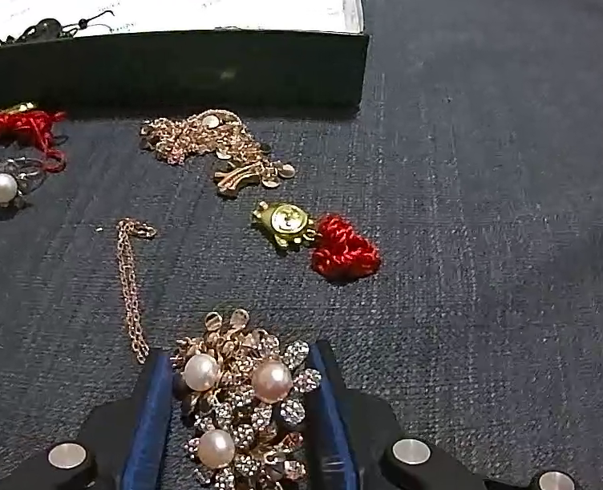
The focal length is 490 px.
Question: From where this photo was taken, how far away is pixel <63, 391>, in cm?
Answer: 12.1

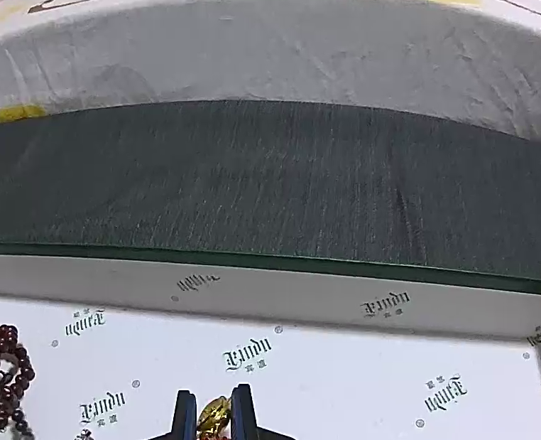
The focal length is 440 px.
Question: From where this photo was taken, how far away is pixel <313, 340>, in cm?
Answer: 16.4

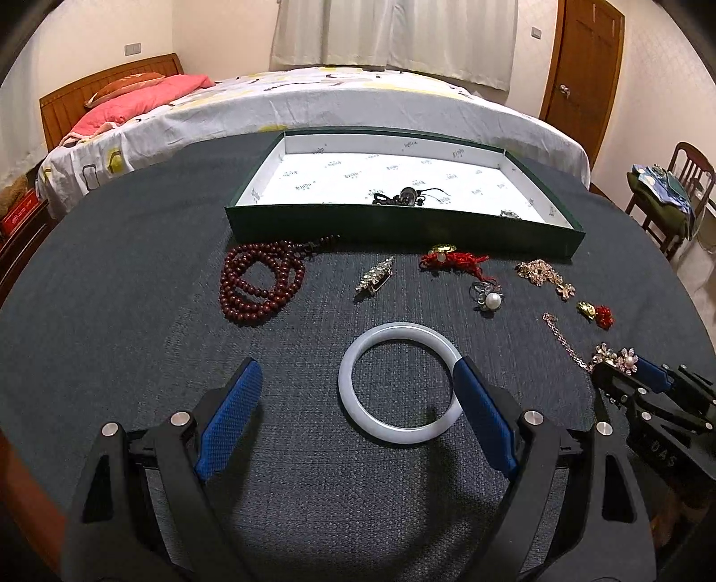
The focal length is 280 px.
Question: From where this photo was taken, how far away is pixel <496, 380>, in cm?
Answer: 14.2

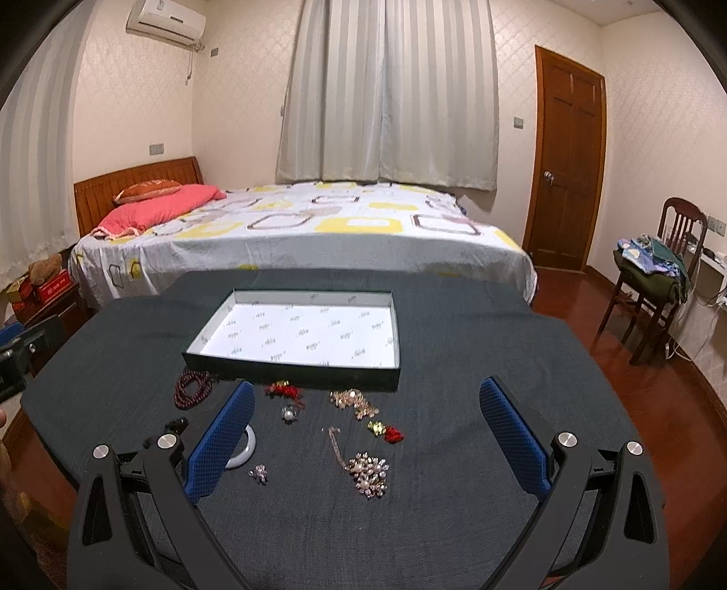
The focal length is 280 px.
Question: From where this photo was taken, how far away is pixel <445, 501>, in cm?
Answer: 21.9

